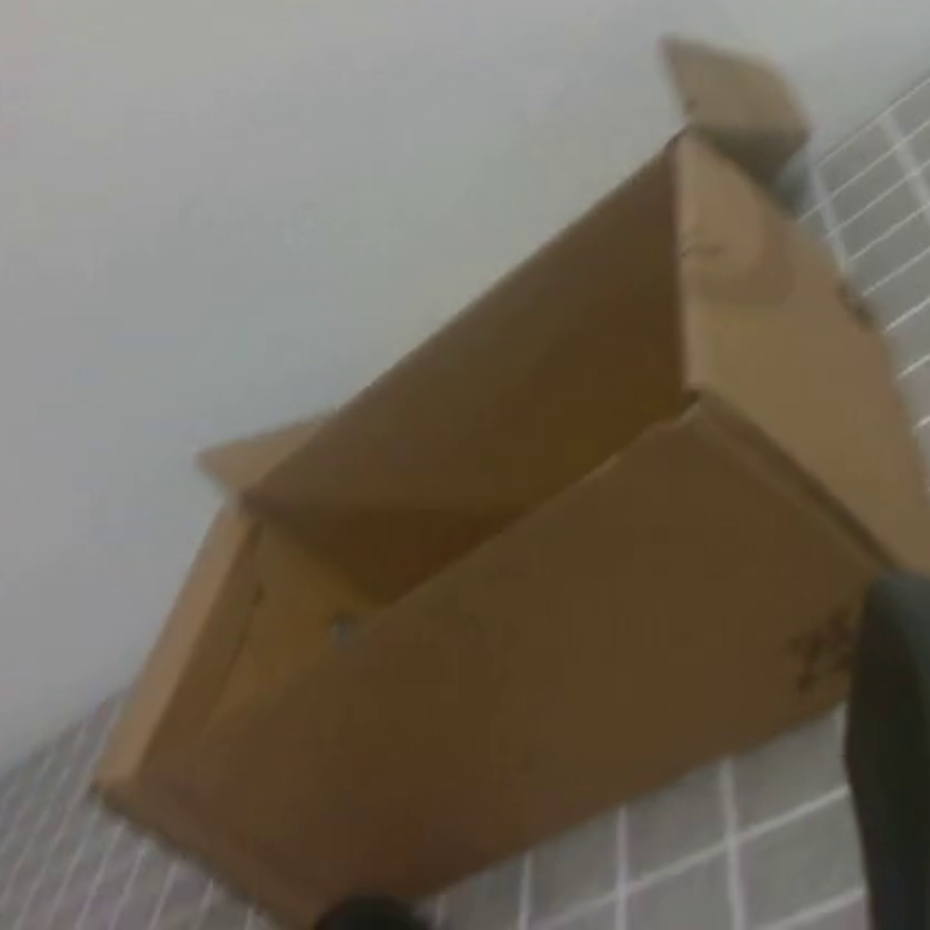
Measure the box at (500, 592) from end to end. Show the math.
Actual size ≈ 35.4 cm
Opposite edges: (153, 827), (879, 338)
Size in pixels = √((879 − 153)² + (827 − 338)²) = 875 px
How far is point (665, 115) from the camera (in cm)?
74.2
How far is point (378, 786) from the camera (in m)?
0.499
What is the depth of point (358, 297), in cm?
82.4
